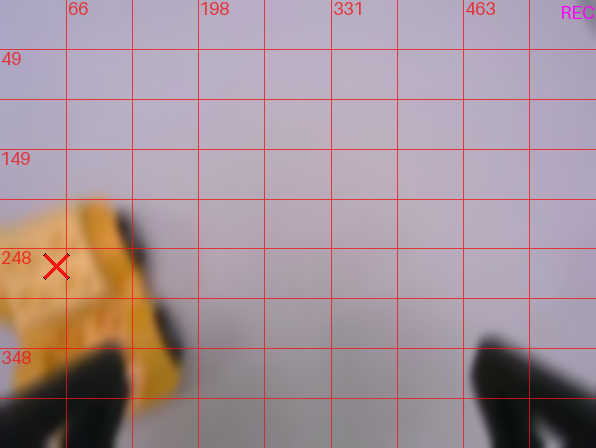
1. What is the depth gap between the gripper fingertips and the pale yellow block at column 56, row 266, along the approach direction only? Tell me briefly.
Estimated 5.2 centimetres.
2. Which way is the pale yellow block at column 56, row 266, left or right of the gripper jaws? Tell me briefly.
left
